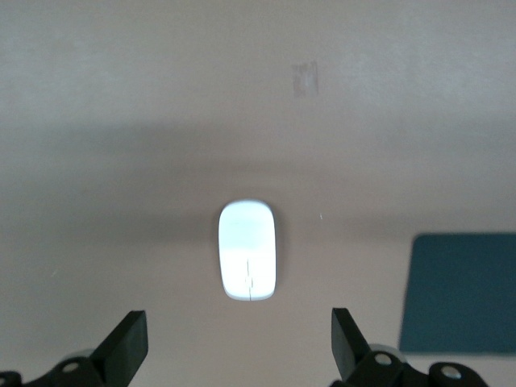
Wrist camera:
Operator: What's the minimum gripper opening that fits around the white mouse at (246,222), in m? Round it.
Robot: 0.06 m
